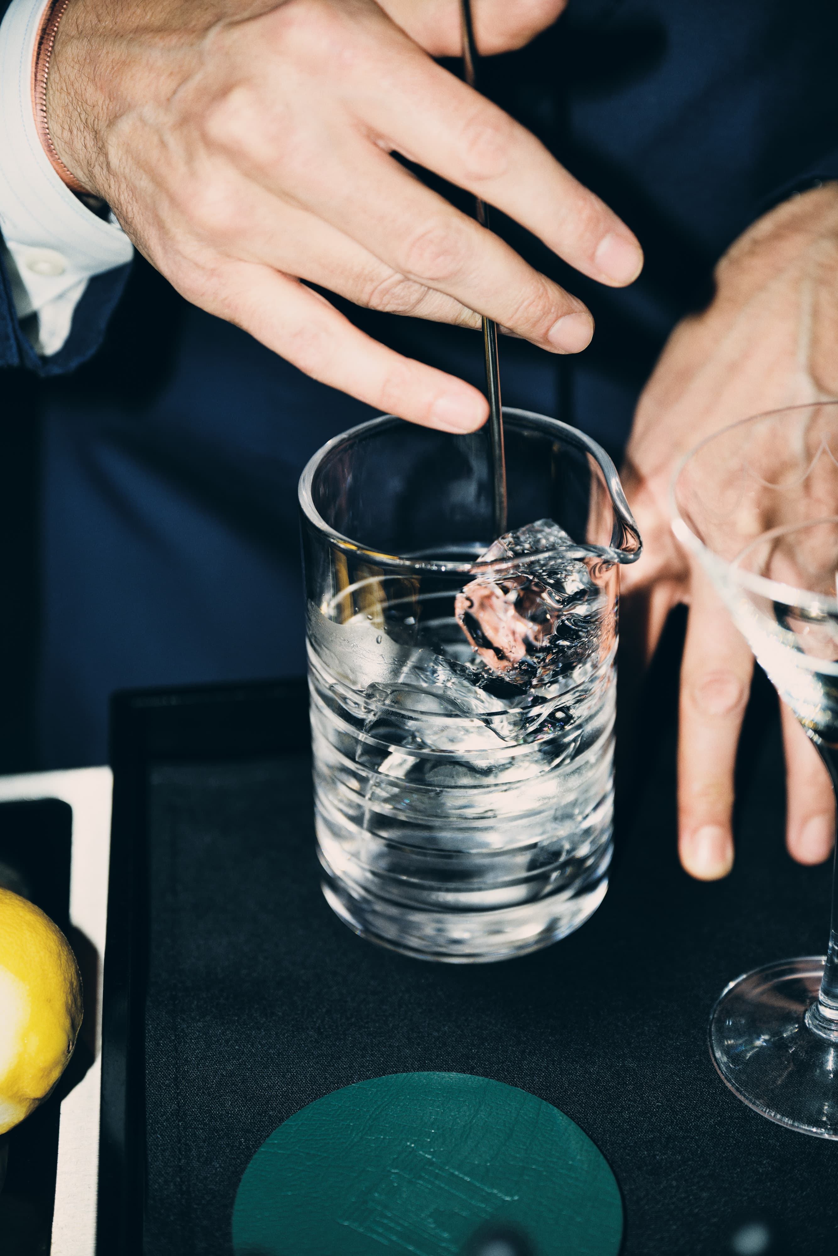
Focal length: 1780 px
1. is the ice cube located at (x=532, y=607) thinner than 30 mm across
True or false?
False.
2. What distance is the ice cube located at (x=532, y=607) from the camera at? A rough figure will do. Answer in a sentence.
From the lens, the ice cube located at (x=532, y=607) is about 48 cm away.
